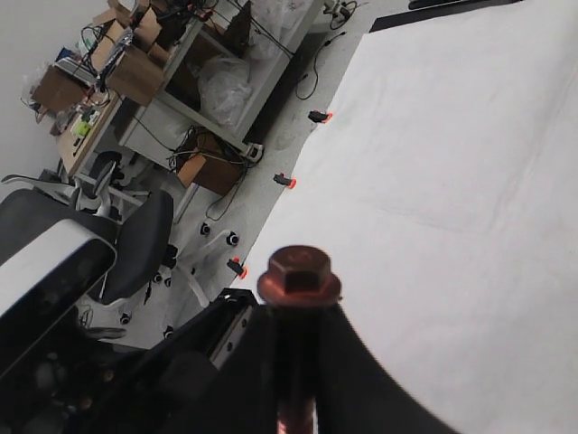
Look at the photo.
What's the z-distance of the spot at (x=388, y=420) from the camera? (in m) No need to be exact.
It's roughly 0.07 m from the lens.

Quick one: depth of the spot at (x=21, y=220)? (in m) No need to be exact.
I'd say 2.41 m.

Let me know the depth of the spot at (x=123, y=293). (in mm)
That's 2120 mm.

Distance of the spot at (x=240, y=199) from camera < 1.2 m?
No.

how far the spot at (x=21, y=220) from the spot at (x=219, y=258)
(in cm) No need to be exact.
Around 108 cm, point to point.

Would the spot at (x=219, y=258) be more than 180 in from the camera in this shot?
No.

